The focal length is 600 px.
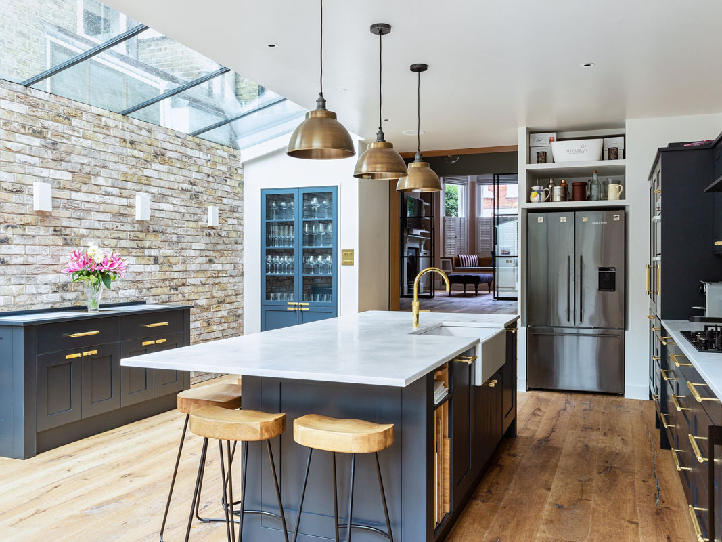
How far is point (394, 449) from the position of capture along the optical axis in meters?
2.41

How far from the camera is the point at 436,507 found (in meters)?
2.67

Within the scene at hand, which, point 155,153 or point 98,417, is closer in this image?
point 98,417

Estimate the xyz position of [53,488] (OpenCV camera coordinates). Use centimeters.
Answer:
(-170, 120, 330)

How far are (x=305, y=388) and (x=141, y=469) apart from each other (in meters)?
1.70

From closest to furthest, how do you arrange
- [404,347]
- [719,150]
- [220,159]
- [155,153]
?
[404,347] < [719,150] < [155,153] < [220,159]

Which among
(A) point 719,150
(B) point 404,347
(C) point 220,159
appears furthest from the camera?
(C) point 220,159

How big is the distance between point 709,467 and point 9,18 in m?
4.66

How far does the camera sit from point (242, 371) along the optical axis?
2.16 meters

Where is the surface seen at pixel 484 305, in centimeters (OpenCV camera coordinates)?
(213, 59, 1051)

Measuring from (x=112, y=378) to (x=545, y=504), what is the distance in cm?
310

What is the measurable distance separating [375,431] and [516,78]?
129 inches

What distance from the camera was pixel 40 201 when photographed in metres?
4.30

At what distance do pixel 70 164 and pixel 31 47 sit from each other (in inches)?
34.2

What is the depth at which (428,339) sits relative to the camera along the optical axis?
10.00 ft

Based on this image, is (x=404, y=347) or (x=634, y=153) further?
(x=634, y=153)

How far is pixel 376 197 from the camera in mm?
7077

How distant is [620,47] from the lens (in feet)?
12.5

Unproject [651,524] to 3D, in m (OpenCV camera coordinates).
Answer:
(1.41, 1.23, 2.98)

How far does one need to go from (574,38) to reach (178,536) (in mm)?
3483

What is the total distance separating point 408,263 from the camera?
1017 centimetres

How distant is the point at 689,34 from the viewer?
362 centimetres
